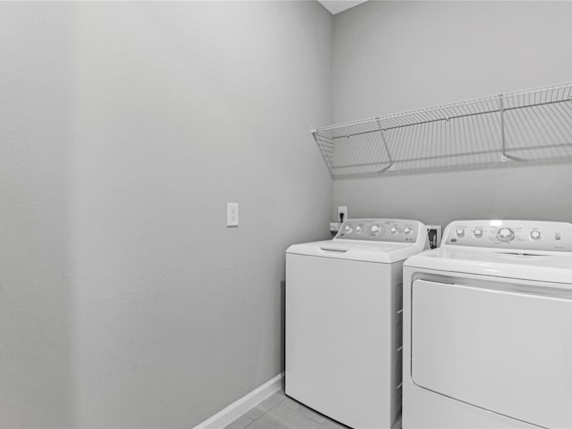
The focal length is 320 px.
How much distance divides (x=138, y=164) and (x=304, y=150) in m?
1.15

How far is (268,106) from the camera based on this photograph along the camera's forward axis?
189 centimetres

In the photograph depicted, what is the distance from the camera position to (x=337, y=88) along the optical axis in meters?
2.44

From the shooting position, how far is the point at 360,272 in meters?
1.52

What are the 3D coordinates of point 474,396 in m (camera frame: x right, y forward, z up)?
(0.72, 1.21, -0.69)

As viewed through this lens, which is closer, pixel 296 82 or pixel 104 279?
pixel 104 279

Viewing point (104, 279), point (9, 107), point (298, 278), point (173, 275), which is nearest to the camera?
point (9, 107)

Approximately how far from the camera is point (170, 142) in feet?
4.60

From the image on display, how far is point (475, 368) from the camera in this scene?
1.21m

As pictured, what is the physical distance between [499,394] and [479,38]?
5.96 ft

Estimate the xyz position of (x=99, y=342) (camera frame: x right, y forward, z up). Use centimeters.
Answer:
(-67, 119, -46)

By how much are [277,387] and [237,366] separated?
40 centimetres

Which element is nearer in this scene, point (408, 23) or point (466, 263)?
point (466, 263)

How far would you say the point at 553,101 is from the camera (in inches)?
63.6

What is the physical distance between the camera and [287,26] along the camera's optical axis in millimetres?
2016

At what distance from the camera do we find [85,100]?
115 cm

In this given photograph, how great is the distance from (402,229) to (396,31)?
1333 millimetres

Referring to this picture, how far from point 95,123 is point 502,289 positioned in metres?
1.59

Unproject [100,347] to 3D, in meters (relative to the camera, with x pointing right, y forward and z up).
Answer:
(-0.67, 1.19, -0.48)

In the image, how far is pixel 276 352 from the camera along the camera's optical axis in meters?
1.96

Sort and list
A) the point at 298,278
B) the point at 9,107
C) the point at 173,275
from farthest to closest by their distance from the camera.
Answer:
the point at 298,278 → the point at 173,275 → the point at 9,107

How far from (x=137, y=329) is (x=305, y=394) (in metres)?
0.99

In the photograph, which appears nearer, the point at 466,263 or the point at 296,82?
the point at 466,263
